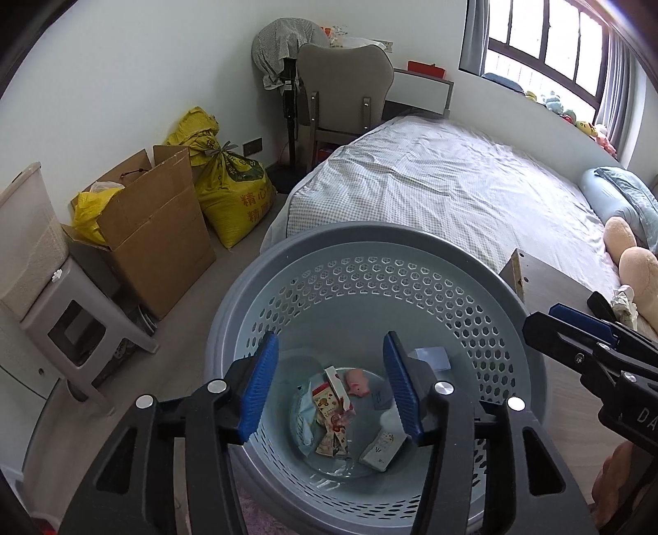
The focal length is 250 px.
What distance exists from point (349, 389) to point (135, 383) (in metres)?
0.844

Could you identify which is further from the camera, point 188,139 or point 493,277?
point 188,139

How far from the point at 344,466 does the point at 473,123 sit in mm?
1861

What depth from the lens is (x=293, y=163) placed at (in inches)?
57.19

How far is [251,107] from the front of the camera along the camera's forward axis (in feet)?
3.775

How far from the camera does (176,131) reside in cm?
80.6

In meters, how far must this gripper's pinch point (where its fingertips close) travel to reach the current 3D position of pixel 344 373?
0.276

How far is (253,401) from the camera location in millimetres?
79

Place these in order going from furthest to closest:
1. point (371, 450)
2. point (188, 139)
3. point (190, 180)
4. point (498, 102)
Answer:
point (498, 102) → point (188, 139) → point (190, 180) → point (371, 450)

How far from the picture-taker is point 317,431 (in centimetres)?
31.5

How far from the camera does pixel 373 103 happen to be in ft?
3.089

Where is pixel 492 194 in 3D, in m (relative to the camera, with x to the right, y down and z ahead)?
(0.462, -0.248, 0.584)

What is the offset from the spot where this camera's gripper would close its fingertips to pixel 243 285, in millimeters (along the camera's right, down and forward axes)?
(-60, -32, 38)

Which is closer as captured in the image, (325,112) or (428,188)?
(428,188)

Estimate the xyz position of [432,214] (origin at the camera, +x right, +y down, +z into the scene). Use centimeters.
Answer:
(20.4, -13.3, 46.4)

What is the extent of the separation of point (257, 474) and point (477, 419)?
0.097 m

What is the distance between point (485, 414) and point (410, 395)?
0.028 meters

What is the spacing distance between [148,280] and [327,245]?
816mm

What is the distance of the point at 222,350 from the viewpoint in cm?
13.5

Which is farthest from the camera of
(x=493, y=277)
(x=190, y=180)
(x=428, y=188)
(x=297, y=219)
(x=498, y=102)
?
(x=498, y=102)

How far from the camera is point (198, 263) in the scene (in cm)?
96.6

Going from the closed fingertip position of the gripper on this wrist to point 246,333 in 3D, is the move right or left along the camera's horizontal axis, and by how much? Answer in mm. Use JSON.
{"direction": "left", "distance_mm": 61}

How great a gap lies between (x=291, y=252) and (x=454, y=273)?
16.3cm

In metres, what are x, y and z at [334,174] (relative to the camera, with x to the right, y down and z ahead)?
(0.011, -0.252, 0.563)

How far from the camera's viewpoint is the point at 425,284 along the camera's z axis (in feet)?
0.872

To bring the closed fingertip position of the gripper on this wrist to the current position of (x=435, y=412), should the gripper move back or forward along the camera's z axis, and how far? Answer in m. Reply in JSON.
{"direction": "back", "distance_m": 0.064}

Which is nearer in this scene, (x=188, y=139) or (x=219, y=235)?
(x=188, y=139)
